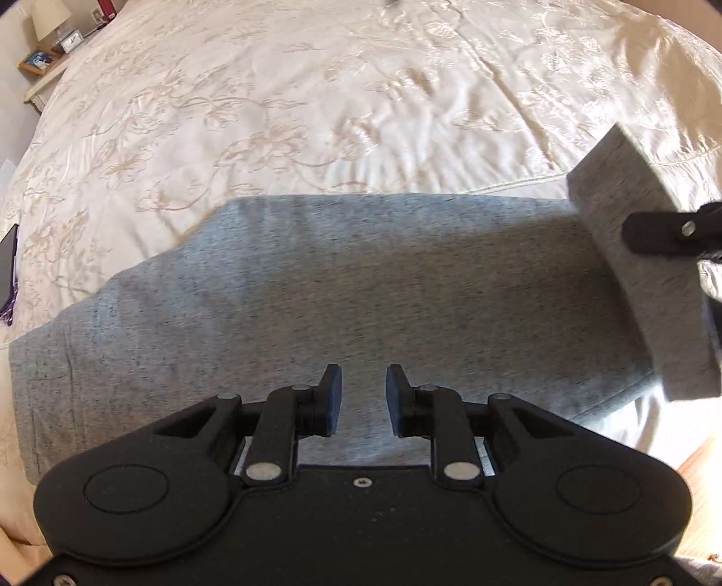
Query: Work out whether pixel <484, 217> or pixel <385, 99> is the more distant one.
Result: Pixel <385, 99>
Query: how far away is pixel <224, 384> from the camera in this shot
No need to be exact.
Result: 213 mm
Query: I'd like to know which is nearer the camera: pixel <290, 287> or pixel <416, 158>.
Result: Pixel <290, 287>
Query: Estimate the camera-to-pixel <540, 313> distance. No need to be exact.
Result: 225 mm
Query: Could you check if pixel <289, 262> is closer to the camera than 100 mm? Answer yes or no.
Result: No
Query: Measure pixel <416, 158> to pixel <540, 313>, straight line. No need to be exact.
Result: 173 mm
